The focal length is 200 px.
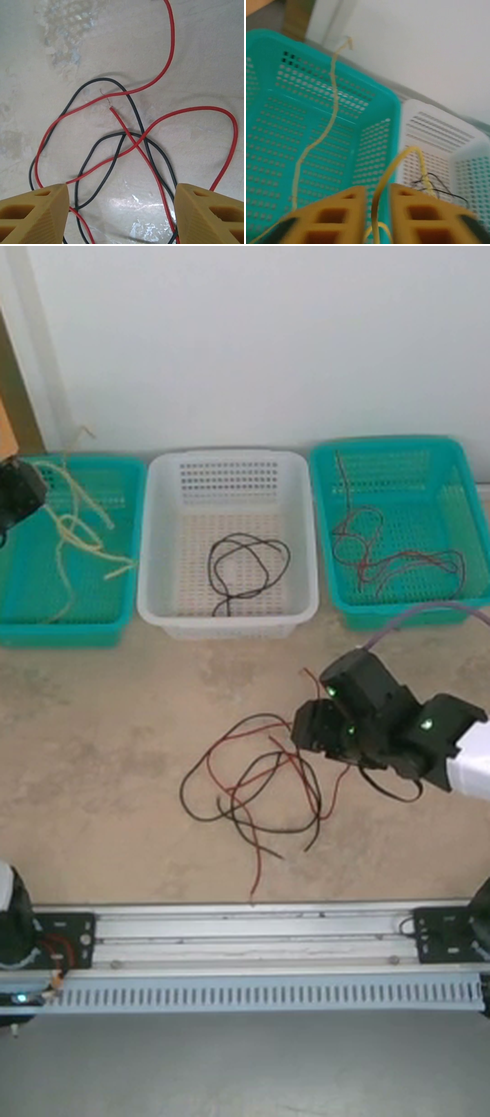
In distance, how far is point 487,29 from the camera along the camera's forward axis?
0.332 metres

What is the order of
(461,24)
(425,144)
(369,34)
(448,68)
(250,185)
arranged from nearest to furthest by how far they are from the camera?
1. (250,185)
2. (461,24)
3. (369,34)
4. (448,68)
5. (425,144)

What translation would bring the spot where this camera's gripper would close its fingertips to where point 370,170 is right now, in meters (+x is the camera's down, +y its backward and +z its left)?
(0.048, -0.242, 0.000)

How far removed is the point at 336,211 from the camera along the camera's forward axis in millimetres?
72

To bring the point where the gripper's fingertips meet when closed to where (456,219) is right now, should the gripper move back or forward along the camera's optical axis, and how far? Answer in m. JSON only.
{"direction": "back", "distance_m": 0.034}

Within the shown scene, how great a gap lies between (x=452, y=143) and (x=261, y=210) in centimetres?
41.1

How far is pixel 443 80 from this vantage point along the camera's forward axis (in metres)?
0.449

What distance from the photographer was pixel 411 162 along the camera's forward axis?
447 millimetres

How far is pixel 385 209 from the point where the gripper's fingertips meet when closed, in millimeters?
198

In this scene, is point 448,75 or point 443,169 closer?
point 448,75

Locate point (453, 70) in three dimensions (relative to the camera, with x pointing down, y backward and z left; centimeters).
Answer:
(-11.0, -41.9, -18.4)

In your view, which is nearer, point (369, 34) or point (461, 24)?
point (461, 24)

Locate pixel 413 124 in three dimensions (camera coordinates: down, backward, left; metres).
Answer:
(0.005, -0.427, -0.099)

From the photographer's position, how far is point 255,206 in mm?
284

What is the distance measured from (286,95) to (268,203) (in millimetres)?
186

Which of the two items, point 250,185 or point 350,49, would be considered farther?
point 350,49

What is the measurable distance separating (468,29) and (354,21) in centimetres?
20.7

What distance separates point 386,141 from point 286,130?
0.175 meters

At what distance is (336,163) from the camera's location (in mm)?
369

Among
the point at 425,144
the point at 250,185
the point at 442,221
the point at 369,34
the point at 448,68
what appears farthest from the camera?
the point at 425,144

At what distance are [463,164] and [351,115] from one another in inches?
11.90

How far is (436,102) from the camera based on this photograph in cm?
51.6

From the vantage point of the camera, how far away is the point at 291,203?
0.306m

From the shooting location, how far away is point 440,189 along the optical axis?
456 mm

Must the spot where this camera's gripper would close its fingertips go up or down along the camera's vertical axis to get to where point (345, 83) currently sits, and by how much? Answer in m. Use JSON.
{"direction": "up", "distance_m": 0.102}

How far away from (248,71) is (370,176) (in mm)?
244

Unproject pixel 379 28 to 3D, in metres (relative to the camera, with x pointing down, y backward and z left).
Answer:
(-0.178, -0.372, -0.022)
